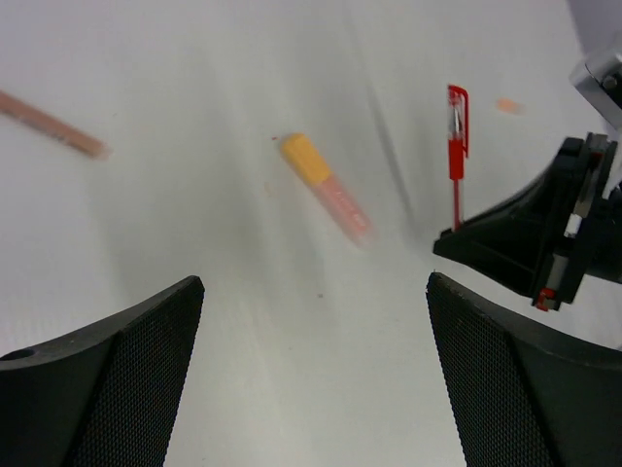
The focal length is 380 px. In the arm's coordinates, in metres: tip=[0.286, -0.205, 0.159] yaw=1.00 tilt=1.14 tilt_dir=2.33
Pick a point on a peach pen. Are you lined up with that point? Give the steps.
Peach pen: pixel (52, 125)
Where the gripper would land, going straight down: (222, 298)
Error right in the image ~ -0.117 m
Error up in the image ~ 0.109 m
Image right, in the arm's axes = (cos(yaw), sin(yaw)) = (cos(1.00), sin(1.00)) = (0.540, 0.841)
Image up, in the arm's axes = (-sin(yaw), cos(yaw)) = (-0.841, 0.540)
Move = error right * image right + error up * image up = -0.117 * (0.540, 0.841) + 0.109 * (-0.841, 0.540) = (-0.155, -0.040) m
Target = tip + move = (0.286, -0.205) + (-0.155, -0.040) = (0.131, -0.245) m
Length of the move = sqrt((-0.155)**2 + (-0.040)**2) = 0.160 m
Lined up (within 0.02 m)? 0.160 >= 0.02, so no
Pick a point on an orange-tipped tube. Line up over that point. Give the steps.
Orange-tipped tube: pixel (326, 191)
Where the gripper would land, going straight down: (222, 298)
Error right in the image ~ 0.080 m
Error up in the image ~ 0.090 m
Image right, in the arm's axes = (cos(yaw), sin(yaw)) = (cos(1.00), sin(1.00)) = (0.540, 0.841)
Image up, in the arm's axes = (-sin(yaw), cos(yaw)) = (-0.841, 0.540)
Move = error right * image right + error up * image up = 0.080 * (0.540, 0.841) + 0.090 * (-0.841, 0.540) = (-0.032, 0.116) m
Target = tip + move = (0.286, -0.205) + (-0.032, 0.116) = (0.254, -0.089) m
Length of the move = sqrt((-0.032)**2 + 0.116**2) = 0.120 m
Lined up already (within 0.02 m)? 0.120 >= 0.02, so no
